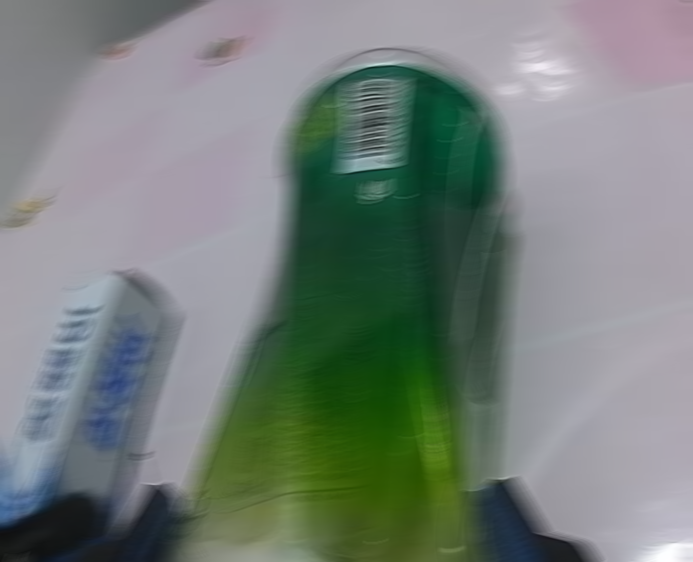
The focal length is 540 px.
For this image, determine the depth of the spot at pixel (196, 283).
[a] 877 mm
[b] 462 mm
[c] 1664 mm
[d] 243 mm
d
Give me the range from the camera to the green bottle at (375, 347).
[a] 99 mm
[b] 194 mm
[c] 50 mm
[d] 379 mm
a
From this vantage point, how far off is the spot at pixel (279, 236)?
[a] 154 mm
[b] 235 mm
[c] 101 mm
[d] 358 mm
b
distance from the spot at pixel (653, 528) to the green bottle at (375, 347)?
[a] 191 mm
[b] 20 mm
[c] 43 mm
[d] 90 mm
d
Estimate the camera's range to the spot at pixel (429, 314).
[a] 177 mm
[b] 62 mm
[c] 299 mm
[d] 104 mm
d
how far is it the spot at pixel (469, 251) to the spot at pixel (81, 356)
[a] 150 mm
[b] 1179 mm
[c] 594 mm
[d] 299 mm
a
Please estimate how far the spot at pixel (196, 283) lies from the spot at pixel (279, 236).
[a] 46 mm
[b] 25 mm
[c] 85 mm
a
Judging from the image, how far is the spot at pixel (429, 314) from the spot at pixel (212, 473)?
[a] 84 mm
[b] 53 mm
b
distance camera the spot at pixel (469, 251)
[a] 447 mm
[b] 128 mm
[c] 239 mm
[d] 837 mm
b
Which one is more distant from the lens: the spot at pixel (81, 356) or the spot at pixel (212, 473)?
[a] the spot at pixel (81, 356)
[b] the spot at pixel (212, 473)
a
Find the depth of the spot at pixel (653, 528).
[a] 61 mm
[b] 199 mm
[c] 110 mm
c
